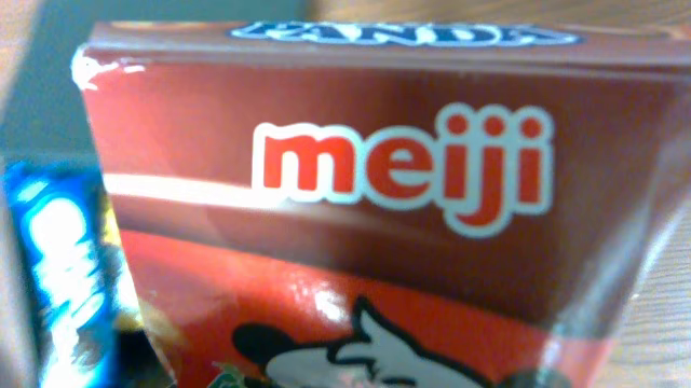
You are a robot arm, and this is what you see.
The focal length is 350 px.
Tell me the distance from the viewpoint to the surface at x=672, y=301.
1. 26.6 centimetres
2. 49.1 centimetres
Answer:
1
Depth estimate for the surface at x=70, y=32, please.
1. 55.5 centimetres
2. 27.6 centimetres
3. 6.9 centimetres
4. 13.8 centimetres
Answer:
2
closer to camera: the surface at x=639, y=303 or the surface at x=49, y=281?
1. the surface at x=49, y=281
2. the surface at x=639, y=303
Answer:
1
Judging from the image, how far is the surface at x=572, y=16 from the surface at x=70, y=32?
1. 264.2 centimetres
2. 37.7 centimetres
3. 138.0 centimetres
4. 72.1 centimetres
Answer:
2
